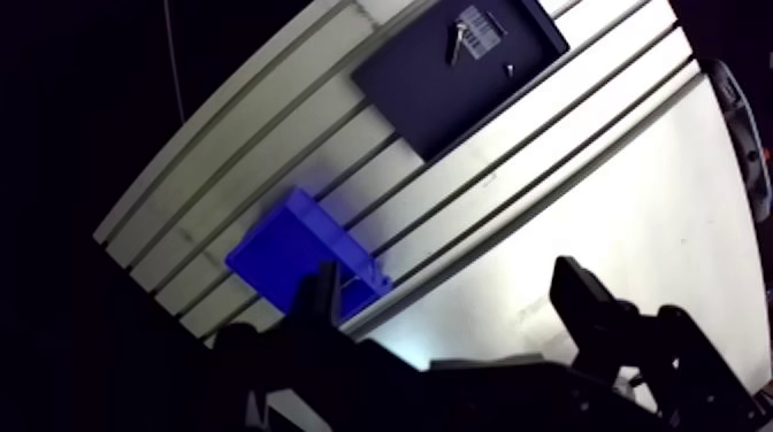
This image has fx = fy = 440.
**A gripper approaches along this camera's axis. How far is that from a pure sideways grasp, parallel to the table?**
69°.

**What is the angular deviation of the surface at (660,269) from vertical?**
90°.

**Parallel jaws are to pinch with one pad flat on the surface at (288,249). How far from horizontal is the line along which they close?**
86°.

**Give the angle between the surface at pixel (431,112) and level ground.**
1°.

